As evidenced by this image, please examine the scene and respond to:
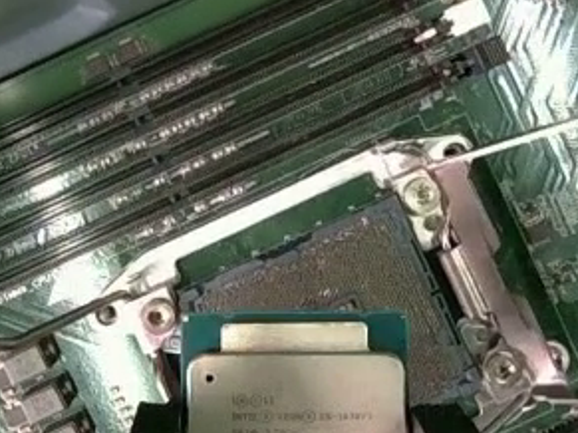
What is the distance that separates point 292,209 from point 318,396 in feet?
0.183

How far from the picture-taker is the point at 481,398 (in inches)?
7.87

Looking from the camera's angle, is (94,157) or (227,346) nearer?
(227,346)

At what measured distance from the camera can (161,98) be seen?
0.189 meters

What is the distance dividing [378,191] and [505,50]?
45mm

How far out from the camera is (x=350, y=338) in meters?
0.154

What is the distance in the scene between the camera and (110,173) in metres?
0.191

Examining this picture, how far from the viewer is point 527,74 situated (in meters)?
0.193

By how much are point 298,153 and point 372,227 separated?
0.99 inches

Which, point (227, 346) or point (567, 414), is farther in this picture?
point (567, 414)

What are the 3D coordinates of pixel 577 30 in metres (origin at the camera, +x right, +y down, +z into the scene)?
(0.071, -0.046, 0.192)

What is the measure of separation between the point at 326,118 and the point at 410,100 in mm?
21

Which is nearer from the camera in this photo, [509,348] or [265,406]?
[265,406]

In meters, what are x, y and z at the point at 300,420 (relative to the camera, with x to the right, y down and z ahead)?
(0.002, 0.037, 0.150)

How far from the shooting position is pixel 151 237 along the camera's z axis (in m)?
0.194

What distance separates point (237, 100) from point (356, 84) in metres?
0.029

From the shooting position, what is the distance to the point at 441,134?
194 millimetres

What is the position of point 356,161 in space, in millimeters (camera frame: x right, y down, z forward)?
(16, -14, 193)

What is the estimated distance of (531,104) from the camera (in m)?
0.194

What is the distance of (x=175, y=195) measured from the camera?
191 mm

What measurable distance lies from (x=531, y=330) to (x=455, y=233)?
0.027 m
